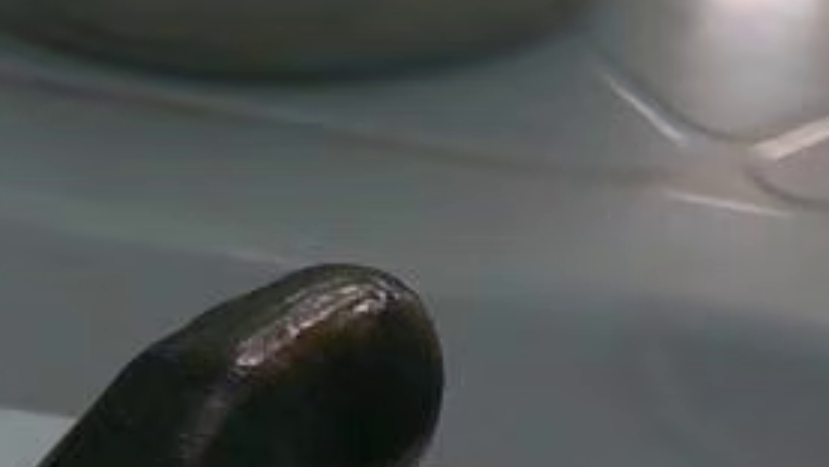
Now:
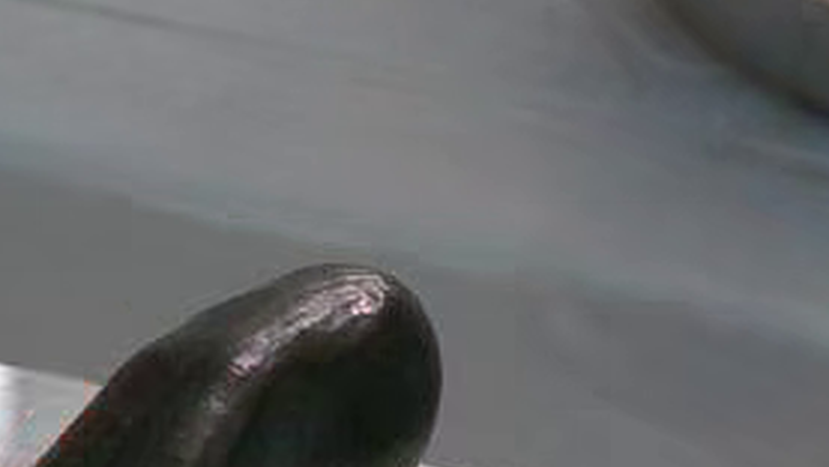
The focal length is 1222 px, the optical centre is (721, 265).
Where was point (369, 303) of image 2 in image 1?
on the gripper
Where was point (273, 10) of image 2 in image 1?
out of view
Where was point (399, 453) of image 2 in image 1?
on the gripper
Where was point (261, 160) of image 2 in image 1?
out of view
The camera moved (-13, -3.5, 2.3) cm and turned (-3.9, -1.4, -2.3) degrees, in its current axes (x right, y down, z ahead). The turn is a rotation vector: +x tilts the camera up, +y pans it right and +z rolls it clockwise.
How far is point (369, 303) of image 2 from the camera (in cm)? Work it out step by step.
Same point in image 1: it moves with the camera, so can't triangulate
Depth ≈ 9.1 cm
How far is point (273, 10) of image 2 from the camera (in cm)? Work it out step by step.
Same point in image 1: out of view, so can't triangulate
Depth ≈ 18.4 cm
